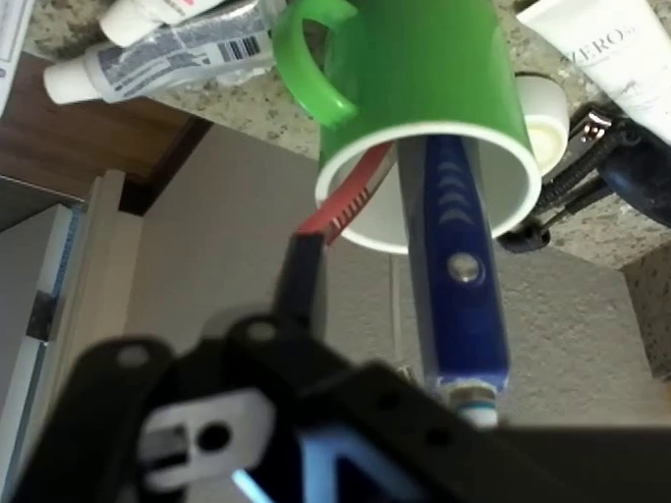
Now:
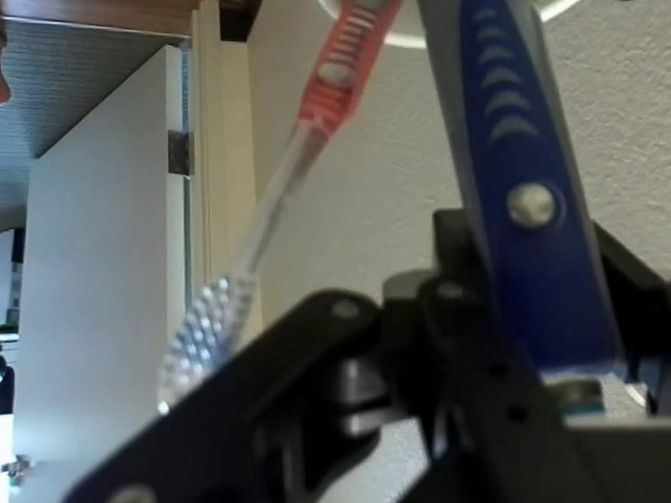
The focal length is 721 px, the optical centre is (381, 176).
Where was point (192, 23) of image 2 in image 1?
[92, 188]
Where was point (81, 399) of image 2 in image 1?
out of view
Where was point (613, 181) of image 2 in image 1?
hidden
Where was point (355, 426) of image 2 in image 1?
on the gripper
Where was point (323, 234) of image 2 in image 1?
hidden
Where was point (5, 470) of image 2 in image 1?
out of view
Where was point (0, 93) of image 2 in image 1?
out of view
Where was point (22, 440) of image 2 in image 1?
out of view
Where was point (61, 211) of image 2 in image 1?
out of view
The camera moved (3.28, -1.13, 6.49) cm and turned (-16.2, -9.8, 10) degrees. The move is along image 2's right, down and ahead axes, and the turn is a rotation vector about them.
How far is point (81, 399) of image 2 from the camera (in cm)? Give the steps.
Match in image 1: out of view, so can't triangulate
Estimated depth ≈ 197.1 cm
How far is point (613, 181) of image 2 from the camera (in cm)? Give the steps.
Match in image 1: hidden, so can't triangulate
Estimated depth ≈ 47.6 cm
